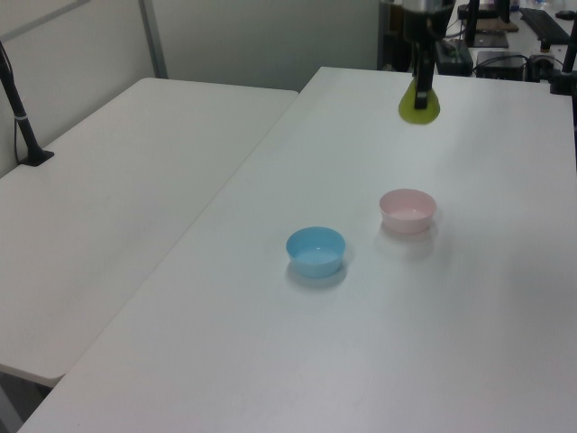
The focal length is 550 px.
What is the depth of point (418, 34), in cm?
95.3
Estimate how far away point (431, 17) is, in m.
0.938
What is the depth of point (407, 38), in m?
0.972
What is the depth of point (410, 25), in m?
0.955
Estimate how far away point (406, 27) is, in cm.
96.7
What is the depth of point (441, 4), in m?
0.917
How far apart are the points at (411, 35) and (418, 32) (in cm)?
1.5
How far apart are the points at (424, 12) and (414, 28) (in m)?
0.030
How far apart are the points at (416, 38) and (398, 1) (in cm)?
7.0
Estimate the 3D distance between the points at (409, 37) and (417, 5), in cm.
5.9
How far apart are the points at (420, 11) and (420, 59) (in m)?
0.081
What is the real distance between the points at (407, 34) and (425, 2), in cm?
6.7
